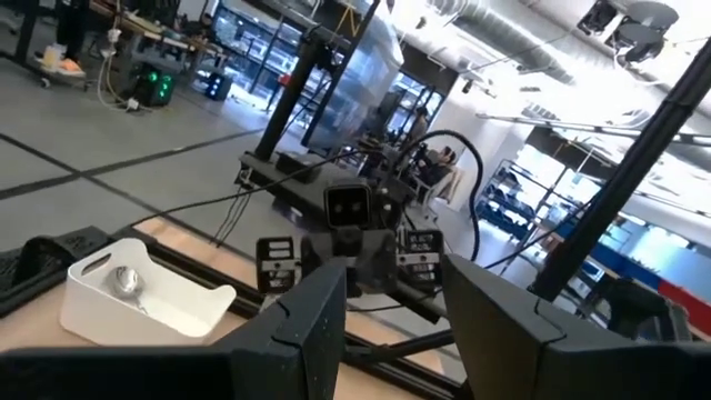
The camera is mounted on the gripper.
the spot at pixel 457,329 range from camera ... 0.09 meters.
distance camera to the spot at pixel 29,28 ... 3.27 meters.
depth reading for the spot at pixel 207,79 ... 5.05 meters.
